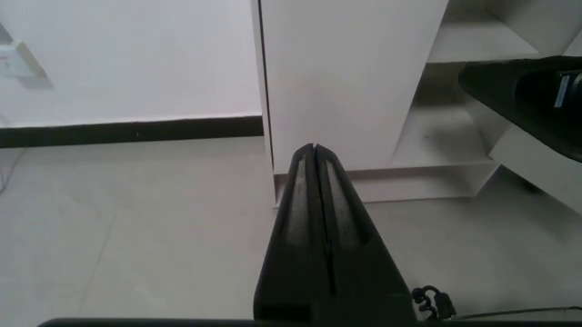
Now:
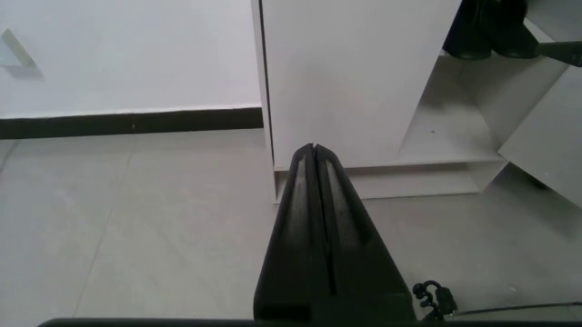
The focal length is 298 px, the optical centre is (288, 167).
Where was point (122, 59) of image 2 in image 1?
[128, 70]
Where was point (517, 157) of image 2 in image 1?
[507, 159]
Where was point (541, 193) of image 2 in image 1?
[534, 196]
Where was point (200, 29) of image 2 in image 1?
[203, 41]
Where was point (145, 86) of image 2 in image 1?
[150, 96]
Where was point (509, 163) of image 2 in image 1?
[501, 166]
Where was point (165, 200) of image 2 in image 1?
[168, 205]
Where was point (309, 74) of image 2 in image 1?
[306, 80]
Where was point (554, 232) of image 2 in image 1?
[547, 234]
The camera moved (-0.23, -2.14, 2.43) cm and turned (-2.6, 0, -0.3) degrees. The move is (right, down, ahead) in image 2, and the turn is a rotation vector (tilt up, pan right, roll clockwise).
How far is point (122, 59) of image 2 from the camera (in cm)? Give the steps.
In image 1: (128, 70)
Lens distortion: small
Corrected for the turn = (128, 70) rotated by (2.6, 0, 0.3) degrees = (126, 54)
Parallax in y = 54 - 59 = -5 px, too small to triangulate
Depth by eye ≈ 72.4 cm
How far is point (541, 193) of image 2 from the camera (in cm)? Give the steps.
In image 1: (534, 196)
Lens distortion: too large to triangulate
Depth by eye ≈ 79.3 cm
